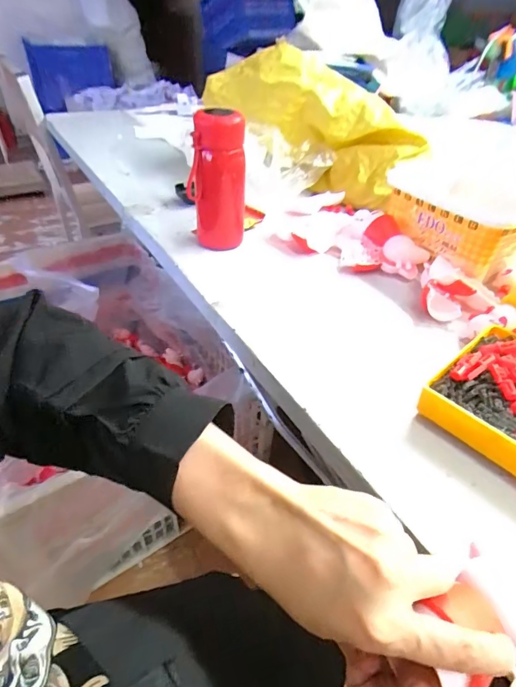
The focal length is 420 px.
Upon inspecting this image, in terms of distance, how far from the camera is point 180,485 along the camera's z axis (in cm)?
23.9

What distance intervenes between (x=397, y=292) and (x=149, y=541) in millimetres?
826

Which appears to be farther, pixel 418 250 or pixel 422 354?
pixel 418 250

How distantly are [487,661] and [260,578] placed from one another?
11.1 cm

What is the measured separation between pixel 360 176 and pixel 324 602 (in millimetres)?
715

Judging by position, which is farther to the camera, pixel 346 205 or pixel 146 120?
pixel 146 120

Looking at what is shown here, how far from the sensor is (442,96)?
1550 millimetres

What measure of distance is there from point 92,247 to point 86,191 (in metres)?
0.313

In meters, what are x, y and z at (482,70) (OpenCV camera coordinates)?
(0.812, -0.985, 1.522)

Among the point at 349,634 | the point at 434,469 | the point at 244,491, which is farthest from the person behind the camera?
the point at 434,469

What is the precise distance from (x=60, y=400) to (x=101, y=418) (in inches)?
1.03

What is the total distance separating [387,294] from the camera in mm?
565

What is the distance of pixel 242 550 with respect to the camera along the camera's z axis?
0.730ft

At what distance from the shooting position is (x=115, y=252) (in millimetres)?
1437

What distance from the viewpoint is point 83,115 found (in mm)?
1315

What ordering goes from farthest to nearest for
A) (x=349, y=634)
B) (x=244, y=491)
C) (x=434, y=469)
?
(x=434, y=469) → (x=244, y=491) → (x=349, y=634)

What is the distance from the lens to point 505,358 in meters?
0.397

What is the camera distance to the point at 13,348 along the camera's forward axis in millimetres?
269

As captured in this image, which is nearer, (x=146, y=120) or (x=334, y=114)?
(x=334, y=114)

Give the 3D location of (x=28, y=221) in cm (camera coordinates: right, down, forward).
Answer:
(-136.6, -72.5, 255.3)

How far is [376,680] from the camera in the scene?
236 millimetres

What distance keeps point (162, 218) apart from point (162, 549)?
30.36 inches

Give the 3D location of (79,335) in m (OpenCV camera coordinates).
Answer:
(-0.124, -0.005, 0.296)
